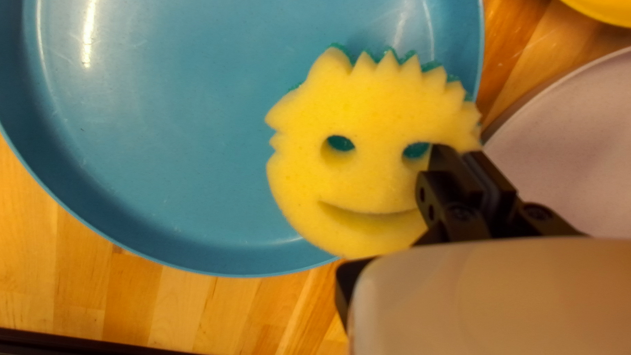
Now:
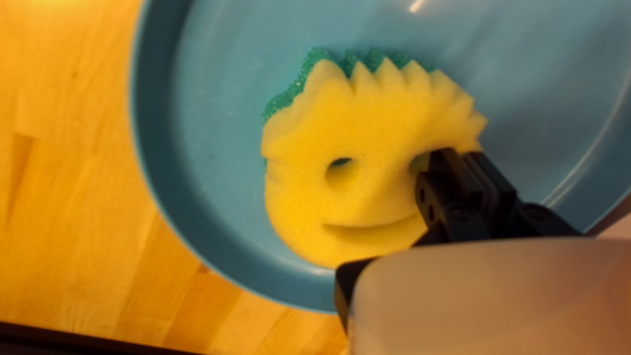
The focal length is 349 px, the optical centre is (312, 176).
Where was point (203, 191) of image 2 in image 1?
[90, 165]
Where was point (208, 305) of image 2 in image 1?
[133, 288]
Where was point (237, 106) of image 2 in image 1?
[96, 80]
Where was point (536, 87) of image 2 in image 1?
[358, 27]
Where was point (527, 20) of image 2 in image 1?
out of view
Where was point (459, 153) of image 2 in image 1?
on the gripper
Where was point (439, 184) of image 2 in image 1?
on the gripper
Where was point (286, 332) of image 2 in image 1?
[218, 314]
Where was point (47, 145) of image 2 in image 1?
out of view
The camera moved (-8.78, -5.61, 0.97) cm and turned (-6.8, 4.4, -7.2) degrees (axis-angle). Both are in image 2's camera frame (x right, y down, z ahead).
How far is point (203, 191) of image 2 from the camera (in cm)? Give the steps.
In image 1: (90, 165)
Lens distortion: small
Without the rotation = (90, 165) rotated by (6.8, -4.4, 7.2) degrees = (52, 90)
Shift in x = 52 − 203 = -151 px
Pixels from centre = 52 − 312 = -260 px
Depth = (focal length × move right − pixels from centre × move ahead) / shift = (349 × (-8.78) − (-260) × 0.97) / (-151) = (-3064.22 − (-252.2)) / (-151) = -2812.02 / (-151) = 18.6 cm
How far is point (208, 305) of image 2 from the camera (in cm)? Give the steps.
In image 1: (133, 288)
Lens distortion: small
Without the rotation = (133, 288) rotated by (6.8, -4.4, 7.2) degrees = (93, 223)
Shift in x = 93 − 208 = -115 px
Pixels from centre = 93 − 312 = -219 px
Depth = (focal length × move right − pixels from centre × move ahead) / shift = (349 × (-8.78) − (-219) × 0.97) / (-115) = (-3064.22 − (-212.43)) / (-115) = -2851.79 / (-115) = 24.8 cm
